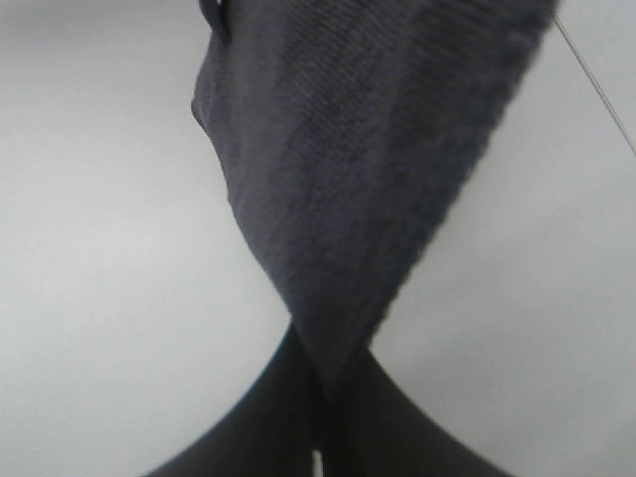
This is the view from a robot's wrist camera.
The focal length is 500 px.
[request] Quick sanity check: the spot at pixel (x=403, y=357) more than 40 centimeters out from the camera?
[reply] no
